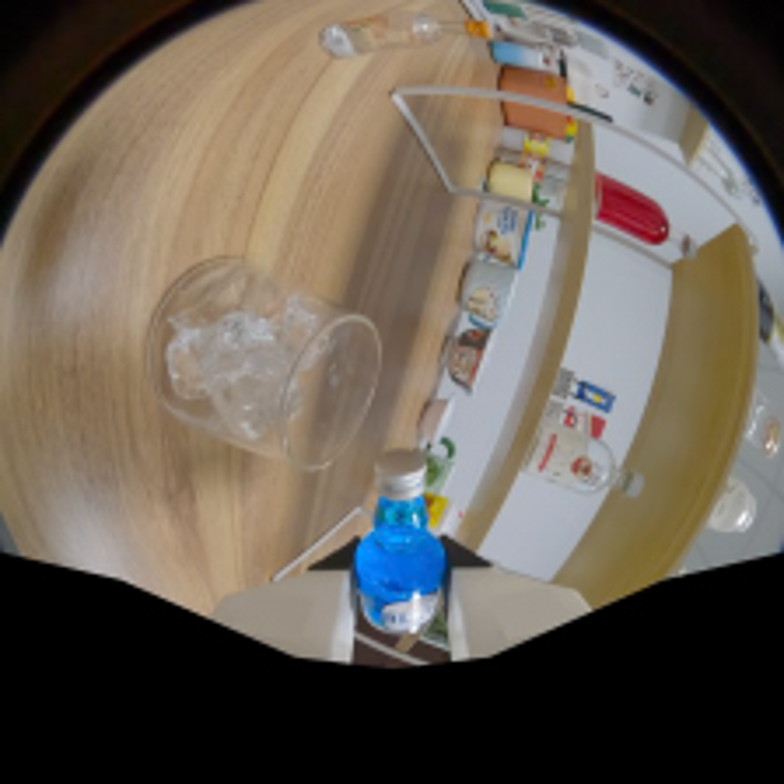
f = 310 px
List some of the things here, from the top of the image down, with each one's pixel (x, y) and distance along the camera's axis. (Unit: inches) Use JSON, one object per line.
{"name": "clear glass with ice", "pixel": [260, 365], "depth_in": 3.5}
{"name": "clear glass bottle", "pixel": [568, 456], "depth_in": 6.3}

